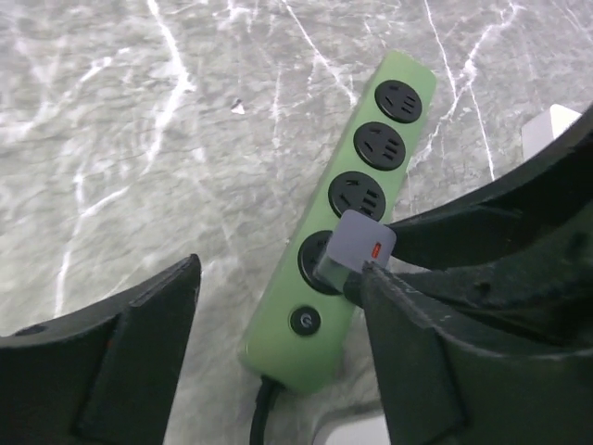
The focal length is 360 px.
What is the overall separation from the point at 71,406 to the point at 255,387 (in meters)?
0.14

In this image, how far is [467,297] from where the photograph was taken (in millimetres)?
108

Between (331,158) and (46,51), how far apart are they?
0.20 m

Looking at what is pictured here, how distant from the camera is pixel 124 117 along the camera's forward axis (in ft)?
0.75

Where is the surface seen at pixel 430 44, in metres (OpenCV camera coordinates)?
(0.127, -0.170, 0.338)

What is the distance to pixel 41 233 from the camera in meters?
0.19

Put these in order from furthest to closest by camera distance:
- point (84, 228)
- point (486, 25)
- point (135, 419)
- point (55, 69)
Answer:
point (486, 25) → point (55, 69) → point (84, 228) → point (135, 419)

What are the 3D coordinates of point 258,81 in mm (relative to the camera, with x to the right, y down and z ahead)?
(-27, -107, 269)

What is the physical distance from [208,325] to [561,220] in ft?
0.55

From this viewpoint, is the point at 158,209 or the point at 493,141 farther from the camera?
the point at 493,141

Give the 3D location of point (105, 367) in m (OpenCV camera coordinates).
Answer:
(-0.041, 0.031, 0.078)

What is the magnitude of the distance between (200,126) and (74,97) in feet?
0.26

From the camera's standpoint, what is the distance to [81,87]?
22.9 cm

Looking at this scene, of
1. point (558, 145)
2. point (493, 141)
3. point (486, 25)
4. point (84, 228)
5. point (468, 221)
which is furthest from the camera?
point (486, 25)

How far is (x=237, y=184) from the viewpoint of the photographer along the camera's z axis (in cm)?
23.4

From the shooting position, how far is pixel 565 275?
0.266ft

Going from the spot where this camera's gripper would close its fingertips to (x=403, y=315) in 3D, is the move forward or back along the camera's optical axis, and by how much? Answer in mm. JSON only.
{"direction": "back", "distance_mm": 54}

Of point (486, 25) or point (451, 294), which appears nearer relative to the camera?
point (451, 294)

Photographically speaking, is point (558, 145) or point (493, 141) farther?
point (493, 141)

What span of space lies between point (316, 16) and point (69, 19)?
0.19 meters

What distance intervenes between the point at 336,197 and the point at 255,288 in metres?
0.07

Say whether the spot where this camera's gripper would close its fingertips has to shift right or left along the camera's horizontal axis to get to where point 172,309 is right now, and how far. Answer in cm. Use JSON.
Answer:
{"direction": "left", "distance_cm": 3.4}

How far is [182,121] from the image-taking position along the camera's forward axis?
0.787 ft

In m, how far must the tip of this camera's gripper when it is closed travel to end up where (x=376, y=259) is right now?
0.05

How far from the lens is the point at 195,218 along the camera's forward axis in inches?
8.60

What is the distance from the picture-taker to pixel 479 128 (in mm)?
314

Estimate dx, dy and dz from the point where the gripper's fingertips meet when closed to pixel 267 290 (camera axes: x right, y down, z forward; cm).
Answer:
(-0.9, 1.7, 4.2)
